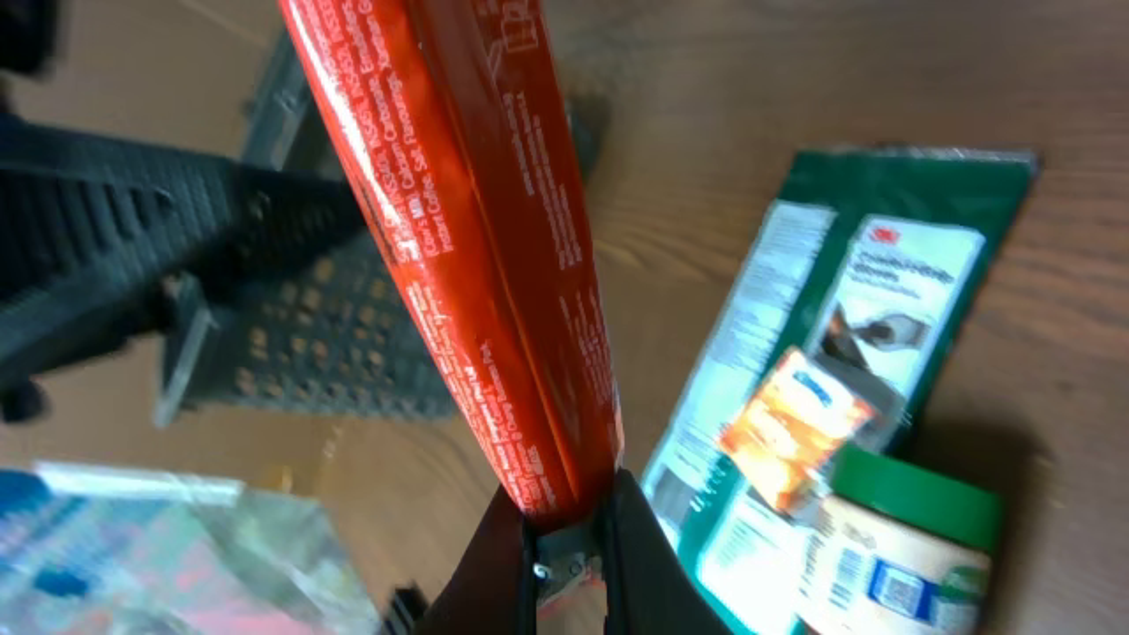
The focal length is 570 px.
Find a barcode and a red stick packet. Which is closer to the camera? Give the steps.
Barcode: at (849, 572), depth ≈ 23.9 cm
Red stick packet: at (429, 69), depth ≈ 6.0 cm
Compare the depths: 6.0 < 23.9
Closer: red stick packet
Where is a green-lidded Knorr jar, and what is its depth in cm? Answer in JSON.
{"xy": [907, 522], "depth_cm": 23.3}
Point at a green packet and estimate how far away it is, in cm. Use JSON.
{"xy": [888, 219], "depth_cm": 32.8}
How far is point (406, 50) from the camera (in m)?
0.059
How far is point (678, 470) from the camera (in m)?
0.377
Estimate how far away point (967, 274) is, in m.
0.289
